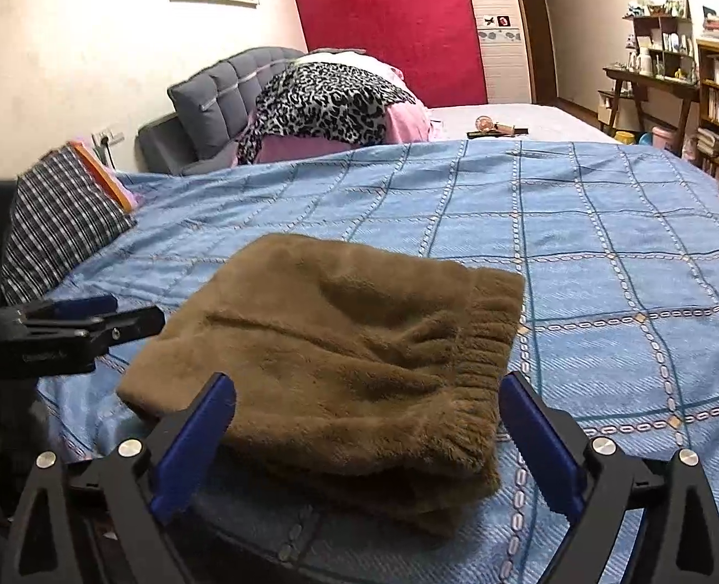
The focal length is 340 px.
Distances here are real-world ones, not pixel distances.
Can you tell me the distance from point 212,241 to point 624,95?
3.546 m

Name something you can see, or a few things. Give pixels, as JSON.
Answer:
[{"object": "bare sheet", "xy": [533, 114]}]

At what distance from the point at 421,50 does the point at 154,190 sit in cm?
293.7

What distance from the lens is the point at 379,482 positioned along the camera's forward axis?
15.3cm

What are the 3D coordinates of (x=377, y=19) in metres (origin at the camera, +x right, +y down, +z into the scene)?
(0.166, -2.680, 2.580)

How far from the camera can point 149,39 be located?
111.0 cm

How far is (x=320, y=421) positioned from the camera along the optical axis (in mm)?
158

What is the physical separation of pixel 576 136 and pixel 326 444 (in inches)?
70.69

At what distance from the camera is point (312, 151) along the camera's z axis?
1.131 meters

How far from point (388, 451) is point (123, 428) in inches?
10.79

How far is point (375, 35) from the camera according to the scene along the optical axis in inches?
105.73

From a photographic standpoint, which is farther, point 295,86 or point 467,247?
point 295,86

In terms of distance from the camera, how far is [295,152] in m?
1.143

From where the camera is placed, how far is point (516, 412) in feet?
0.320

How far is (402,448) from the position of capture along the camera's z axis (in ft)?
0.450

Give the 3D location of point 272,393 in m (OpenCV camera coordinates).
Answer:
(-0.052, 0.061, 0.194)

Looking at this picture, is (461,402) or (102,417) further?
(102,417)

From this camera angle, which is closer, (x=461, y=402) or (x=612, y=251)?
(x=461, y=402)
